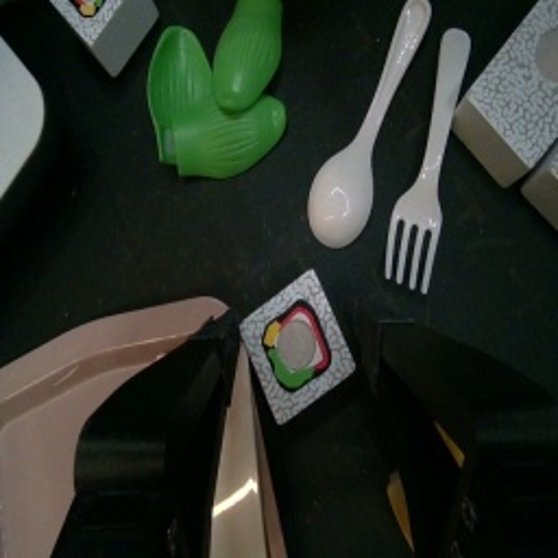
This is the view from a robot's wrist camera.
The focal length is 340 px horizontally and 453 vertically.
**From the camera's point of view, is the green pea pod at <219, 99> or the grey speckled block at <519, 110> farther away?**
green pea pod

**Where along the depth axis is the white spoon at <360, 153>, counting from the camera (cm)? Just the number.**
16.1

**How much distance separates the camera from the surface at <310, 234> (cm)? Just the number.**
16.4

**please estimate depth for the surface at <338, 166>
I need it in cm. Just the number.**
16.0

